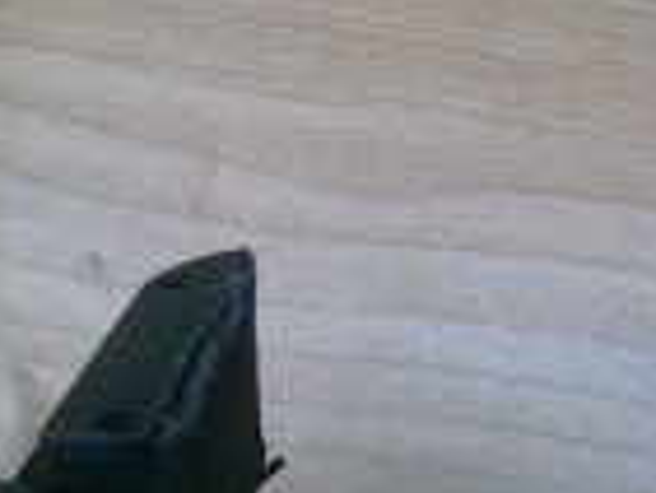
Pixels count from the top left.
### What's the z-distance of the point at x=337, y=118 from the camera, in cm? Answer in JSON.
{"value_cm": 16.1}

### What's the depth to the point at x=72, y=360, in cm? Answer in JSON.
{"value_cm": 14.6}

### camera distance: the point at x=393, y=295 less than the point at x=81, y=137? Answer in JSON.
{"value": true}

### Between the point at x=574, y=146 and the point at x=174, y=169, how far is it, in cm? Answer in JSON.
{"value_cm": 6.2}

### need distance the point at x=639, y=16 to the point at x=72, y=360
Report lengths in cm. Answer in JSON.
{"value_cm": 10.3}

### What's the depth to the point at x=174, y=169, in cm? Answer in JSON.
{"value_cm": 16.1}

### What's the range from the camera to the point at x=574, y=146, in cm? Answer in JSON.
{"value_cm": 15.0}

